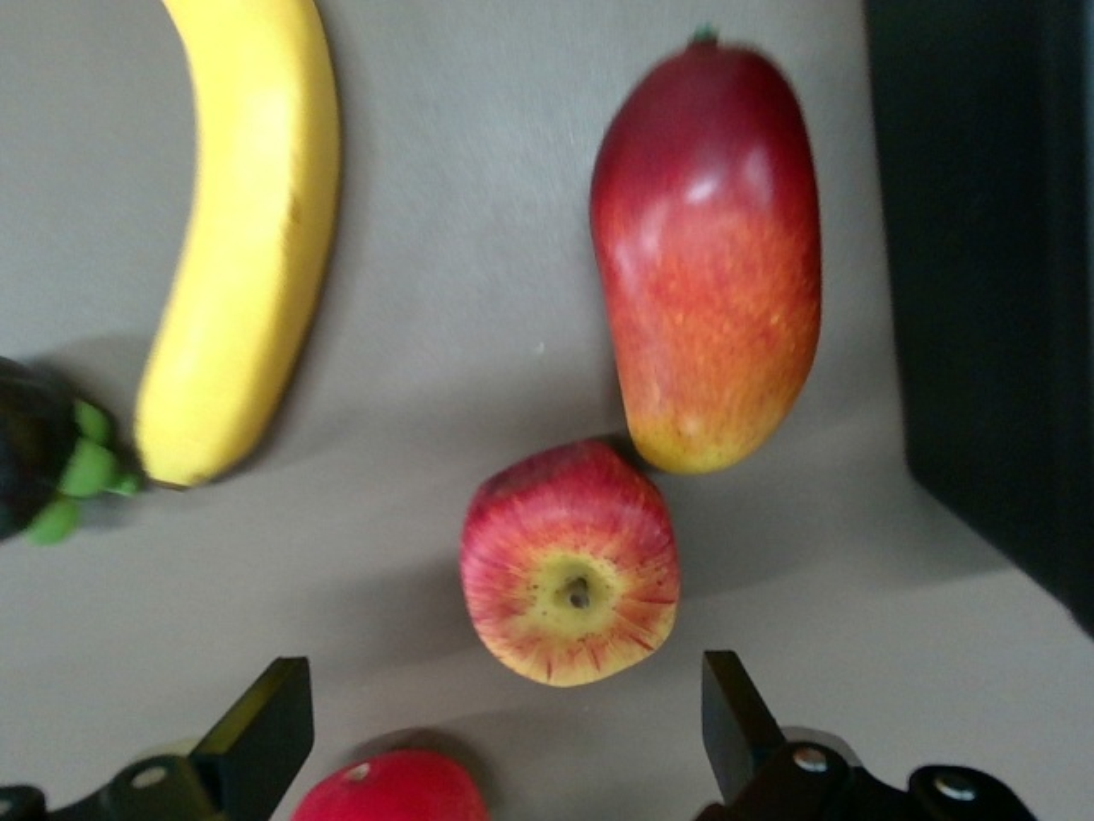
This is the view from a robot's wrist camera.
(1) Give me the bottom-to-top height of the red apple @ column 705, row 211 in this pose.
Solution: 0.056 m.
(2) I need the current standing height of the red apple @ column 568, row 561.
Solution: 0.061 m.
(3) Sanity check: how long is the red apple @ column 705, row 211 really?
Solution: 0.115 m.
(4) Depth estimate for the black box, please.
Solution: 0.149 m.
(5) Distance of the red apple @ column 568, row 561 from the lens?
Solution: 0.184 m.
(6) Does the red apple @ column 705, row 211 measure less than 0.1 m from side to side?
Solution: Yes.
